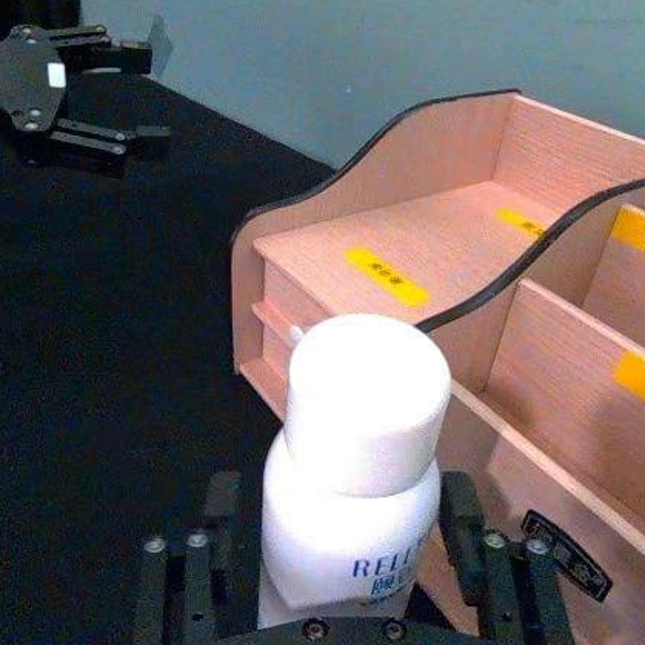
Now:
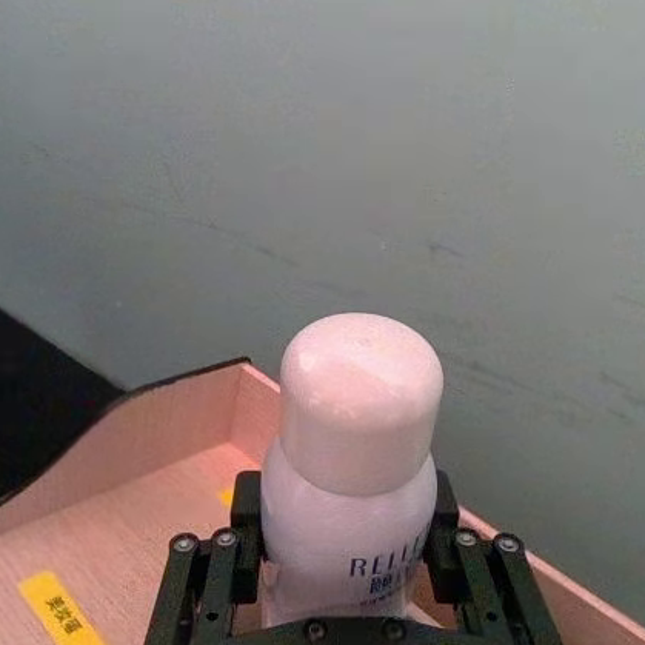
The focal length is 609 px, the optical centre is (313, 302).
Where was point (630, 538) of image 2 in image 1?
out of view
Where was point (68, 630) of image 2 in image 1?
[392, 282]
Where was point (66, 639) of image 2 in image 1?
[393, 287]
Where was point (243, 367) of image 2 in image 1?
[515, 97]
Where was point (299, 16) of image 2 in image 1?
out of view
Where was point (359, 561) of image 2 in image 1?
moved
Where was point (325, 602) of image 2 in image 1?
moved
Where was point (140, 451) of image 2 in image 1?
[421, 170]
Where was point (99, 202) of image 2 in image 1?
out of view
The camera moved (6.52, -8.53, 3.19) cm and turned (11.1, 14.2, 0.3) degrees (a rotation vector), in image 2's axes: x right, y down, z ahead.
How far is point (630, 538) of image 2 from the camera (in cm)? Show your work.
Match in image 1: out of view, so can't triangulate
Depth ≈ 31.7 cm
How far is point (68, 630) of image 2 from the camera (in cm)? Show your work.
Match in image 1: (392, 282)
Lens distortion: small
Corrected for the turn = (392, 282) rotated by (-11.1, -14.2, -0.3) degrees = (240, 401)
Parallax in y = 401 - 630 = -229 px
Pixels from centre = 401 - 302 = 99 px
Depth = (focal length * move down - pixels from centre * move ahead) / parallax = (609 * (-8.53) - 99 * 3.19) / (-229) = (-5194.77 - 315.81) / (-229) = -5510.58 / (-229) = 24.1 cm
